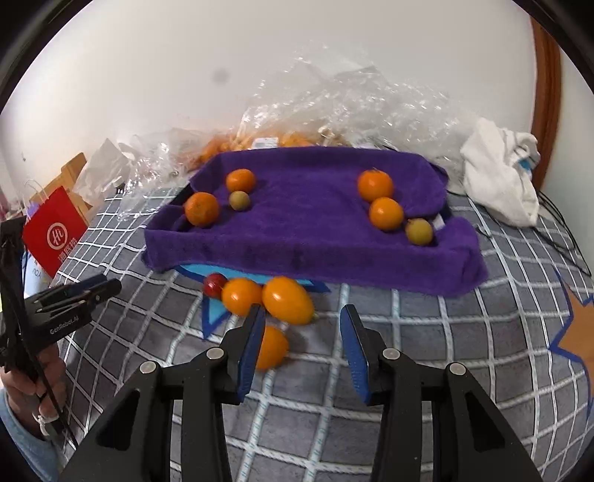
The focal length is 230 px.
the yellow fruit near [285, 298] - width - 4.0 centimetres.
closer to viewer the grey checked cover vs the yellow fruit near [285, 298] - The grey checked cover.
